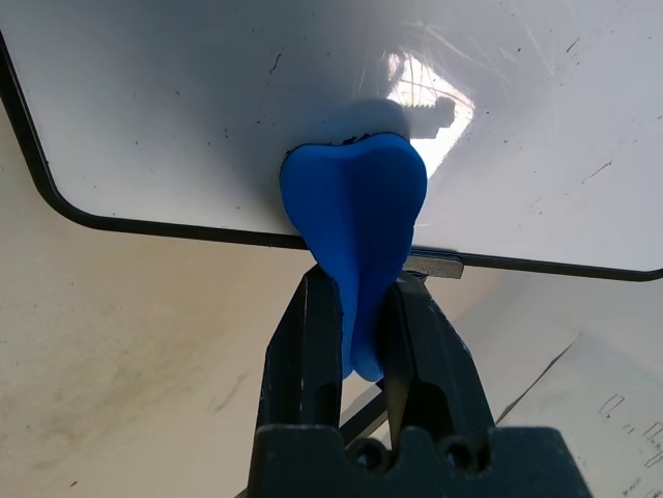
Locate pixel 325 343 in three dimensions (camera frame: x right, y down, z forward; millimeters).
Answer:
(0, 20, 86)

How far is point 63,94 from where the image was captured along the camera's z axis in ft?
0.29

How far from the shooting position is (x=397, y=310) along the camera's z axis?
9.8 centimetres

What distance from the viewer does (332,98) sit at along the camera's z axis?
9.9cm

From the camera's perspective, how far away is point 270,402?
0.08m

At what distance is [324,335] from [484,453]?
0.04 m

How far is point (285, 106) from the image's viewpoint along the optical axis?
99 millimetres

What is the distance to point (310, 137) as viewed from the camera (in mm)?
104

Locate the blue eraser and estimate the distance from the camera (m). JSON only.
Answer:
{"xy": [356, 217], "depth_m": 0.102}

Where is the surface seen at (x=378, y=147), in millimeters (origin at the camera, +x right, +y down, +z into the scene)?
(13, -24, 95)

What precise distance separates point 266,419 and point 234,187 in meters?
0.06

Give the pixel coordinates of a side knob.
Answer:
(435, 265)

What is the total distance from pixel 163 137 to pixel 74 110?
0.76 inches

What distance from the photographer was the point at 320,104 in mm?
100

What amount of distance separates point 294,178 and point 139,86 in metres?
0.04

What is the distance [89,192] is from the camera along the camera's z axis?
0.346 feet
